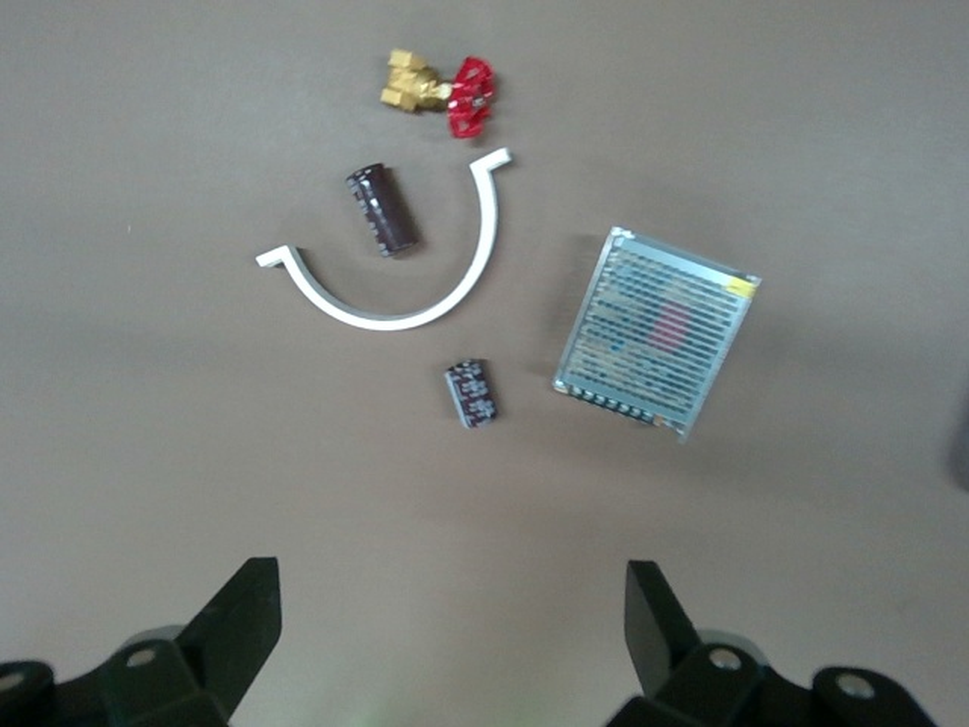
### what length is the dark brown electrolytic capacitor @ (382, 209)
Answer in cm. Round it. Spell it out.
six centimetres

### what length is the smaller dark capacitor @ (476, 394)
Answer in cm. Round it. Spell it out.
five centimetres

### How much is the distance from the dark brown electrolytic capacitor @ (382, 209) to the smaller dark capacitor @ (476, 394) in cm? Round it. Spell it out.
fifteen centimetres

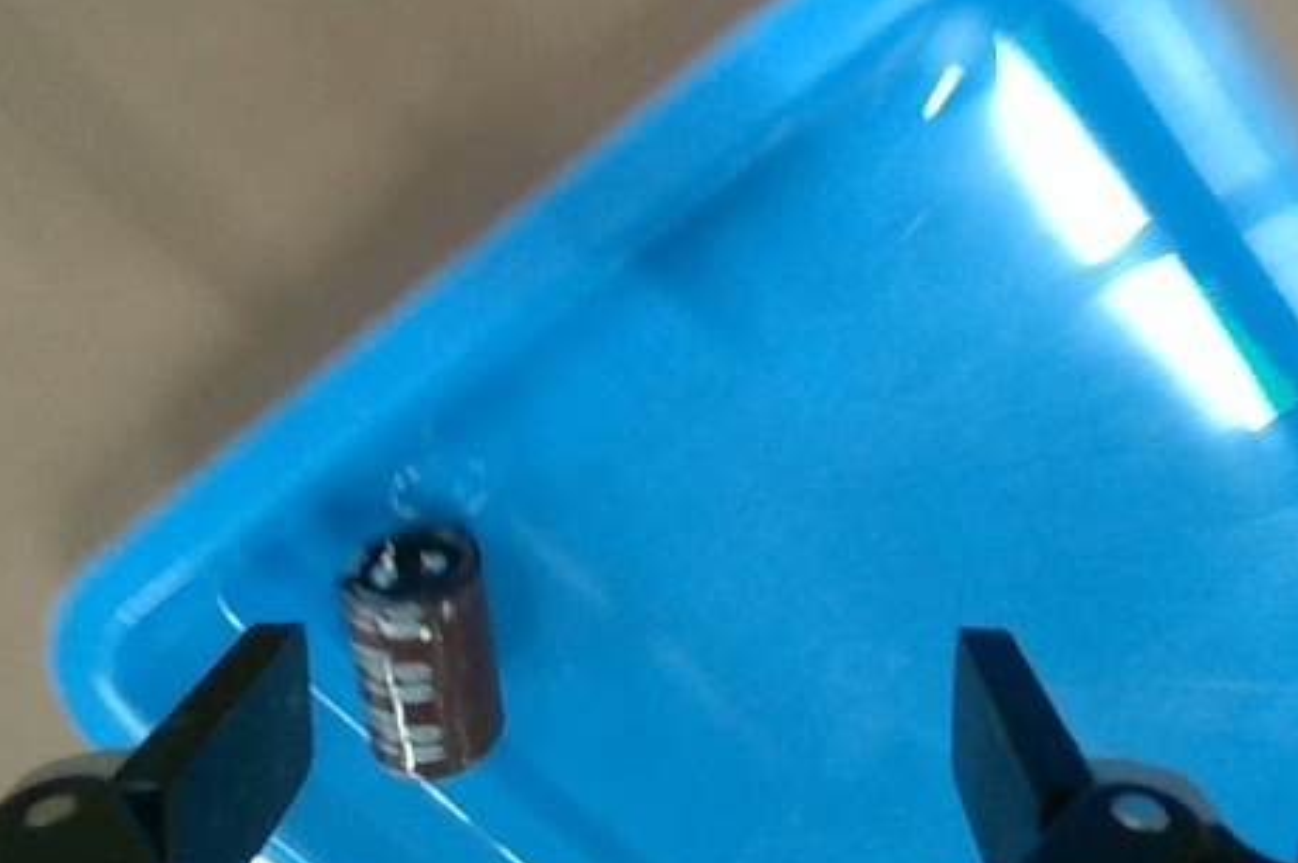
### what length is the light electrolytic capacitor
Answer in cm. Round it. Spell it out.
five centimetres

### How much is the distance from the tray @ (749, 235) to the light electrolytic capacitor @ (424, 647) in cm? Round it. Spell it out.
ten centimetres

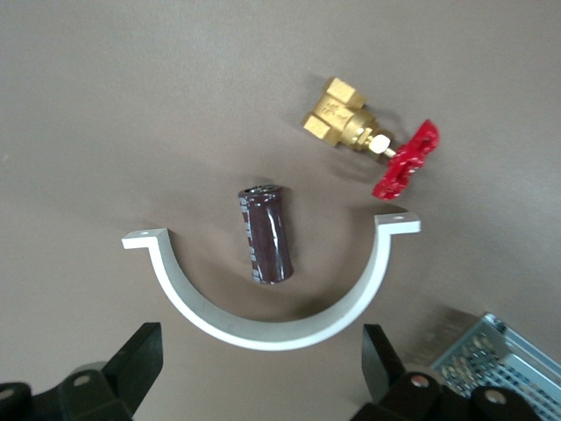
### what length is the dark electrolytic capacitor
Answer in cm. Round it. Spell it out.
seven centimetres

